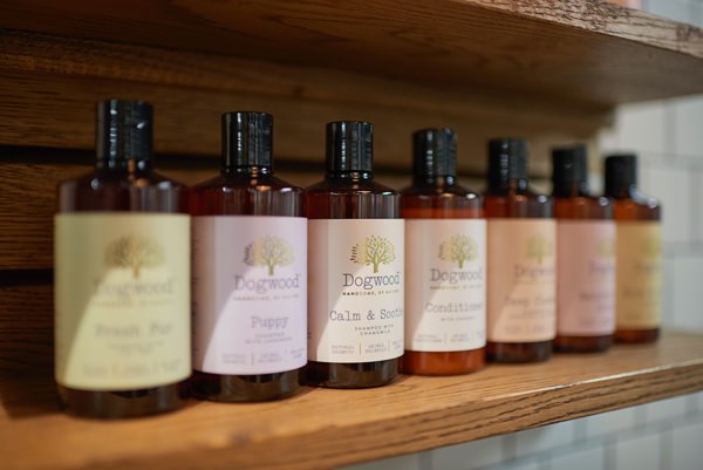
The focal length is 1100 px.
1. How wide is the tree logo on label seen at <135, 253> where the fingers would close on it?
3.0 cm.
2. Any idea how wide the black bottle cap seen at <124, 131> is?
3.0 cm.
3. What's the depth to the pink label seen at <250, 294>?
61.2 cm.
